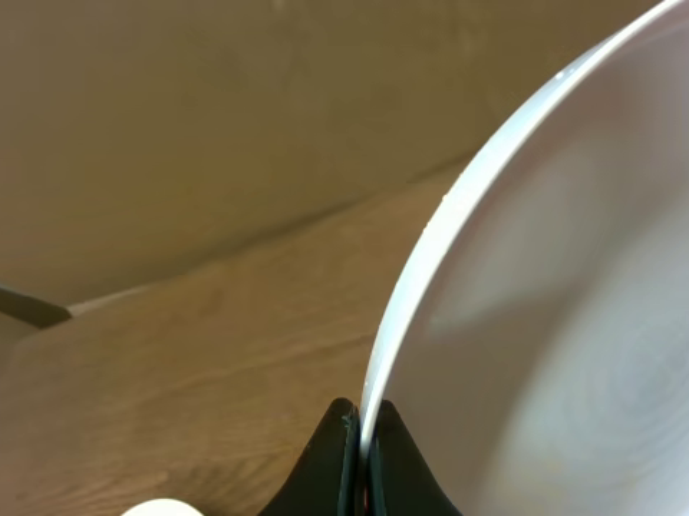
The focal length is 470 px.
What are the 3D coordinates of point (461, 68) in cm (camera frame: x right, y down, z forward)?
(9.3, -15.1, 36.7)

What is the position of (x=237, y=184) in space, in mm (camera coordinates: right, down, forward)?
(-111, -77, 492)

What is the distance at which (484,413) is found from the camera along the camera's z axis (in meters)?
0.098

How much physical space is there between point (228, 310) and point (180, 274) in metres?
0.147

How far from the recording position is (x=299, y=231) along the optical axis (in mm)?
549

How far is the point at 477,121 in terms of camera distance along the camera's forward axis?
16.29 inches

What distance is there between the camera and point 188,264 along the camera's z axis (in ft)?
2.121

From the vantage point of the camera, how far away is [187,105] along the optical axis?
1.321 ft

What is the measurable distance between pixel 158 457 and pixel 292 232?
0.279 metres

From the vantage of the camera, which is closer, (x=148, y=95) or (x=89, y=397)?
(x=148, y=95)

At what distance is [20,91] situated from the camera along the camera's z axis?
0.399 m

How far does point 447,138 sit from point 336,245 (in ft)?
0.524

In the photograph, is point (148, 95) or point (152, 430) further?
point (152, 430)

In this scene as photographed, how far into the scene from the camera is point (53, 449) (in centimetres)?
59.5

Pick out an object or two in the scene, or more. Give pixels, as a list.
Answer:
- plate (619, 288)

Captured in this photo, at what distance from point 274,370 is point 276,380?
0.011 m

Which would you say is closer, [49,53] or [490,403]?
[490,403]

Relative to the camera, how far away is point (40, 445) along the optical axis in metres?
0.617
